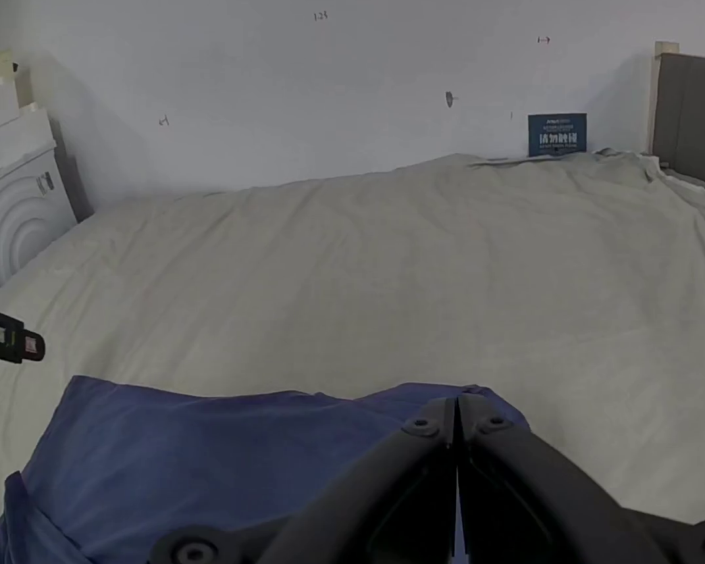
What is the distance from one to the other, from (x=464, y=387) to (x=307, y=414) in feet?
0.507

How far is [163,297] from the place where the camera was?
2.119ft

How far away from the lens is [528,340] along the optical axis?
0.380 m

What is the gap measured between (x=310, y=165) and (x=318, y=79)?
0.864ft

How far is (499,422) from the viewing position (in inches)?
3.34

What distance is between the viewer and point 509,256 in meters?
0.512

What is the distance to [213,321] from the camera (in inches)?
21.94

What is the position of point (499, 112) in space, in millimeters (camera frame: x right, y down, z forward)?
(388, -469, 901)

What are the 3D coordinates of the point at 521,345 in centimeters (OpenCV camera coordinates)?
(18.1, 7.4, 37.9)

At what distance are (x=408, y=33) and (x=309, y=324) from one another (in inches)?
31.77

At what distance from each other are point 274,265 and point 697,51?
1.267 metres

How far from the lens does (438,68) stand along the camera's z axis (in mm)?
877

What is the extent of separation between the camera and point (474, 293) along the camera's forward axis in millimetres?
470

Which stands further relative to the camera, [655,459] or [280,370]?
[280,370]

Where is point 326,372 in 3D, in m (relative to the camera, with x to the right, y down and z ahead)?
(-0.033, 0.103, 0.429)

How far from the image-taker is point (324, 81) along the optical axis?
97.2 centimetres

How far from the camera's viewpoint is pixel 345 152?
1076 millimetres

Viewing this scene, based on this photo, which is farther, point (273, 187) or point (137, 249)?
point (273, 187)

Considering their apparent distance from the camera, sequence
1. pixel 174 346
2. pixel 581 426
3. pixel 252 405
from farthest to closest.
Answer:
pixel 174 346, pixel 252 405, pixel 581 426

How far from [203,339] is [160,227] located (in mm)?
603

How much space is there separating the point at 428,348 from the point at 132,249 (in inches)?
32.79

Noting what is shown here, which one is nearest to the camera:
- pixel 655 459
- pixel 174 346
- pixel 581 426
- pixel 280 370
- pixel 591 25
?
pixel 655 459

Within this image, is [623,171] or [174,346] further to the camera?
[623,171]
